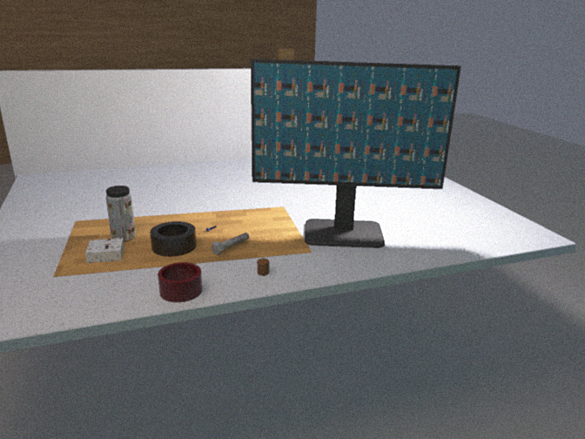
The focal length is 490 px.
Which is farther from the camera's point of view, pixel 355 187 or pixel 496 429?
pixel 496 429

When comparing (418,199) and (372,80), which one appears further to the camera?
(418,199)

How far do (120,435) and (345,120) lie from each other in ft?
3.87

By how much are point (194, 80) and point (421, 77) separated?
98.7 centimetres

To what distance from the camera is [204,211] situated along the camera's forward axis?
4.969ft

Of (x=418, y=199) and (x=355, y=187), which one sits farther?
(x=418, y=199)

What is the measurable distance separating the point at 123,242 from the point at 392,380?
109.2 centimetres

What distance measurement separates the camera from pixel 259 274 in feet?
3.78

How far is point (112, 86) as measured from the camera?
1789 mm

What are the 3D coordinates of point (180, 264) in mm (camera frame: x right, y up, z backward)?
(-251, -101, -1099)

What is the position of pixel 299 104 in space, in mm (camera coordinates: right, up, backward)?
(17, 291, -1238)

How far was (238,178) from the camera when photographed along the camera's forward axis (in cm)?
182.0

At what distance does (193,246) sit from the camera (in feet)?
4.14

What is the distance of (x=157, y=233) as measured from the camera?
1244 millimetres

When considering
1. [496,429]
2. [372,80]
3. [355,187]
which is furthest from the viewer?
[496,429]

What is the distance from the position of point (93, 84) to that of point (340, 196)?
1.04m

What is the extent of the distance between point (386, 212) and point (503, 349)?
34.79 inches

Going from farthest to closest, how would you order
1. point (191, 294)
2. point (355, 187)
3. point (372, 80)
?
point (355, 187), point (372, 80), point (191, 294)

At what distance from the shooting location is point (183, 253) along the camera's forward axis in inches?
48.72

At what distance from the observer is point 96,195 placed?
162.0 cm

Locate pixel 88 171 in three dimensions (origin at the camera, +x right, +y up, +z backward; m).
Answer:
(-0.770, 0.182, -1.856)

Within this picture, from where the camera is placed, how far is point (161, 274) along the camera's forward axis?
1052mm

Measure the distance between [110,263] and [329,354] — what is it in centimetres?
101.5
